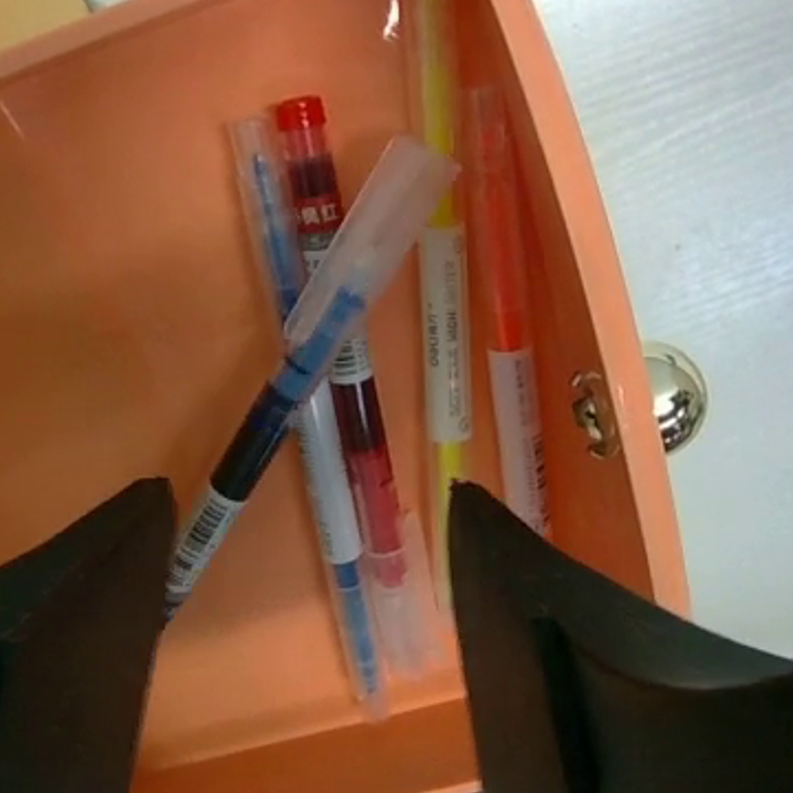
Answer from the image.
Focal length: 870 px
Measure the sideways offset of the yellow pen @ (428, 7) from the jaws.
=> Right 23 millimetres
What lateral offset separates the blue pen @ (413, 177) from the gripper's fingertips?
=> Right 21 millimetres
Determine if the orange pen @ (496, 236) is positioned left of the end effector. True or false?
=> False
Is the orange pen @ (496, 236) beyond where the jaws end up after a 130 millimetres advance along their pointing direction? True or false?
=> False
my fingertips and the orange drawer @ (51, 324), less than 140 millimetres apart? True or false?
=> True
